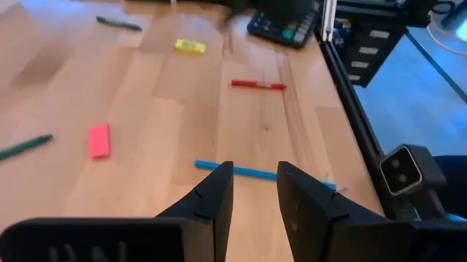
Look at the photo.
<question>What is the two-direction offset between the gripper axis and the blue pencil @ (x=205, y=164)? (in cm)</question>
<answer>4.5 to the left, 6.8 down</answer>
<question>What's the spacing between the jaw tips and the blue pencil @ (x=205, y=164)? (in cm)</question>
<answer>16.3</answer>
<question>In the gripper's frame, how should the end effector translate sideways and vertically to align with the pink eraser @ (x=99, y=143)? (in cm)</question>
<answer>16.6 to the left, 4.6 down</answer>
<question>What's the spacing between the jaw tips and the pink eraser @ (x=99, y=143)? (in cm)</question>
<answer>22.9</answer>
